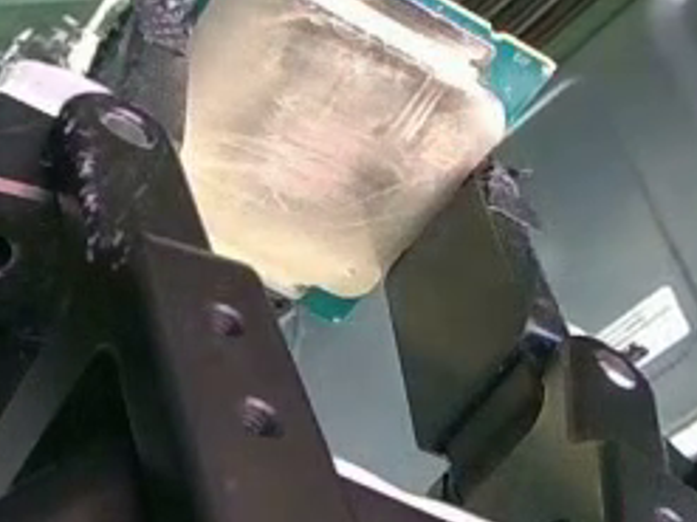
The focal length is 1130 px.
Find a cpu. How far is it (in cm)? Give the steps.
Pixel: (334, 117)
Endpoints: (190, 41), (447, 195)
Span in the image = sqrt((447 - 190)^2 + (195 - 41)^2) = 300 px
True span: about 4.1 cm
Distance = focal length * true span / span in the image = 1130 * 4.1 / 300 = 15.4 cm
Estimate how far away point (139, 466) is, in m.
0.08
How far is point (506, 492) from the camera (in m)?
0.11
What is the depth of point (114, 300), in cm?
8.9
